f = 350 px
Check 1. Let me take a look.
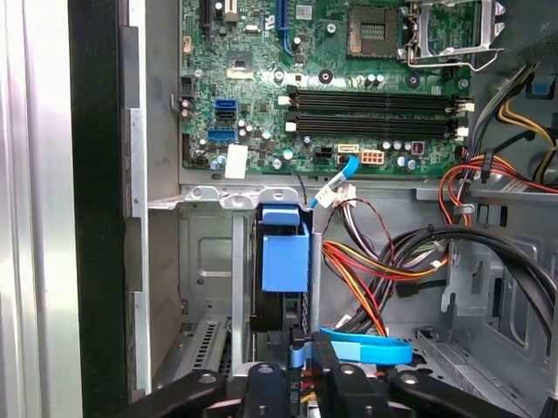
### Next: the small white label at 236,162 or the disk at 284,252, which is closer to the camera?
the disk

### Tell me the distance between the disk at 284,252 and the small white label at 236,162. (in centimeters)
9.8 centimeters

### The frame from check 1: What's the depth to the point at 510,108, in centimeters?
30.9 centimeters

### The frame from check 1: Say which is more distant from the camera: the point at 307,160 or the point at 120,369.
the point at 307,160

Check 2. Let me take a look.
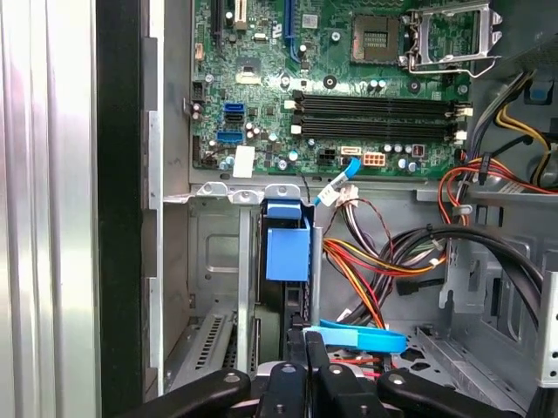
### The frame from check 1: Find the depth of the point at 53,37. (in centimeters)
29.3 centimeters

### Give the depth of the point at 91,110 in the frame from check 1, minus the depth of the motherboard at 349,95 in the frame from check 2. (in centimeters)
-17.1 centimeters

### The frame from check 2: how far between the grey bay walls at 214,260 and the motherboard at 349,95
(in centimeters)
19.7 centimeters

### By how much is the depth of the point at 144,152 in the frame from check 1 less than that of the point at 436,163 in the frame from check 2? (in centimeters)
17.1 centimeters

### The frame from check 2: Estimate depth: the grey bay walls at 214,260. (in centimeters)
33.0 centimeters

